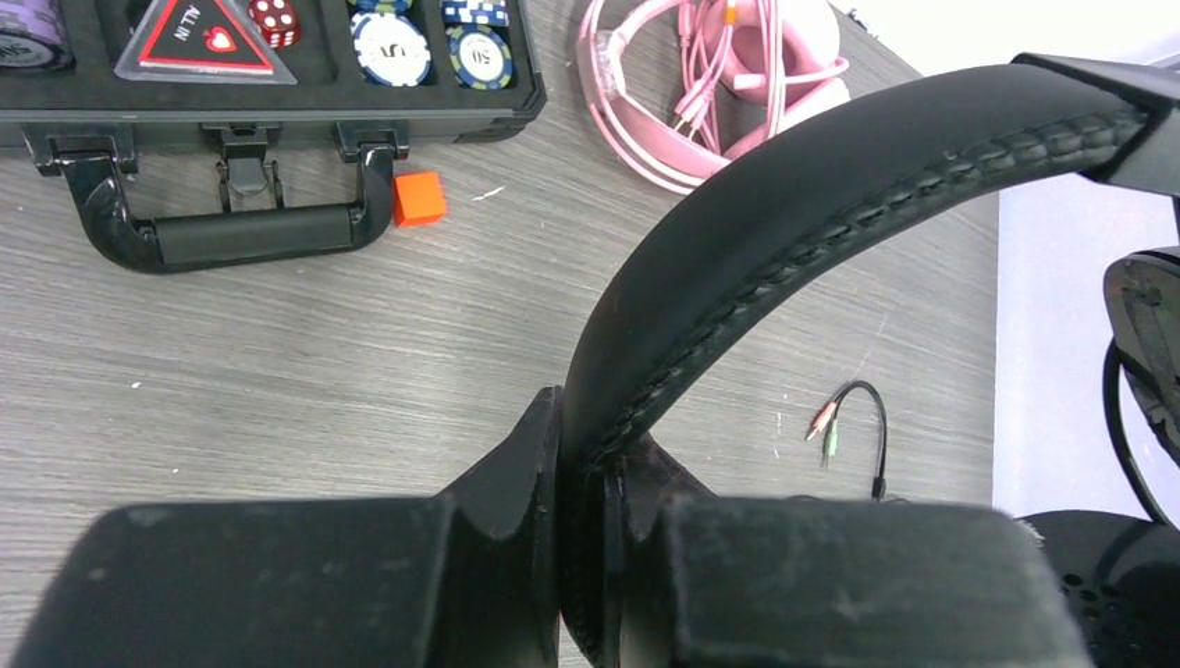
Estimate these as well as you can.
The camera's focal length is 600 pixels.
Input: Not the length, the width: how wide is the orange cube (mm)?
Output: 28
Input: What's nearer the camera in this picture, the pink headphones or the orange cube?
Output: orange cube
